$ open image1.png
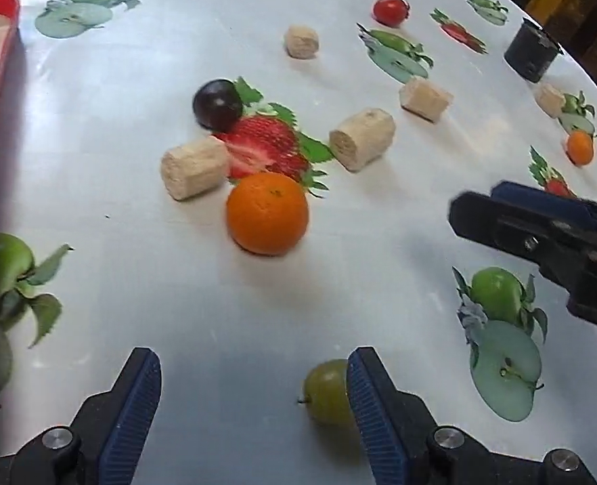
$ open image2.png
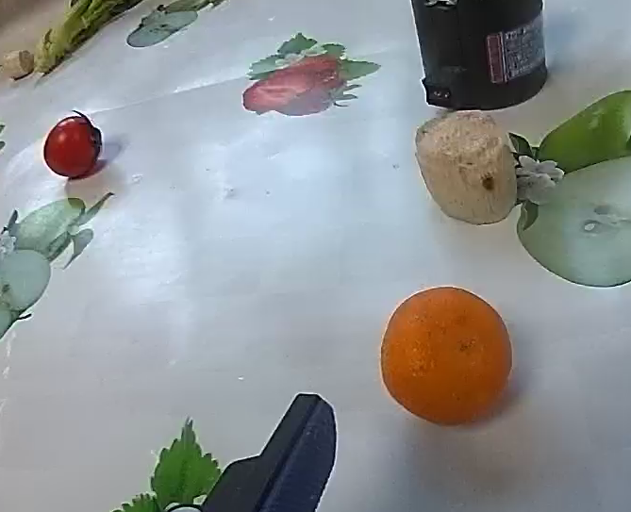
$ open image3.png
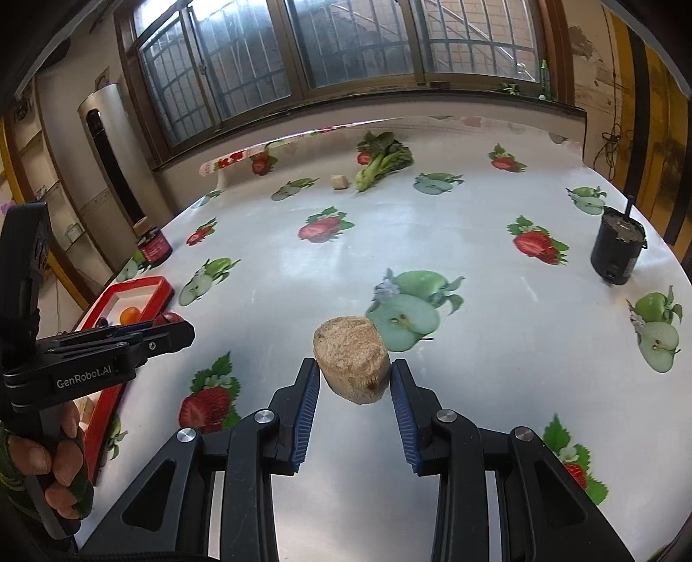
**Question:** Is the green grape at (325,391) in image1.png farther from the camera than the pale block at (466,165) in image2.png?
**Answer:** No

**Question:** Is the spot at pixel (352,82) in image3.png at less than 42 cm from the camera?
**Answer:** No

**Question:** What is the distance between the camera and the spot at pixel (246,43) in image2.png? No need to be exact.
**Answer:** 36 cm

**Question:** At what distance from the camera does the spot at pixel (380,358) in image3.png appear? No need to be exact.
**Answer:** 11 cm

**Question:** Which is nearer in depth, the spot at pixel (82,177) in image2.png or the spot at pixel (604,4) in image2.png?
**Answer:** The spot at pixel (604,4) in image2.png

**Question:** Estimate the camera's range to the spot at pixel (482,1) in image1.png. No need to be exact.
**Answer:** 57 cm

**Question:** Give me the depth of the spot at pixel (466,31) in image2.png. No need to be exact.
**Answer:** 22 cm

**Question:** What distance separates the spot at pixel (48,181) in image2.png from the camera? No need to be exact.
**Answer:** 31 cm

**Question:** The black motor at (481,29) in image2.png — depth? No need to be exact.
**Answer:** 22 cm

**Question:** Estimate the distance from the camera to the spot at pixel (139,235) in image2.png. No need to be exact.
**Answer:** 25 cm

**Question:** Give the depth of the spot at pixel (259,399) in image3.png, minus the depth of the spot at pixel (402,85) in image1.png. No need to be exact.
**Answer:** -13 cm

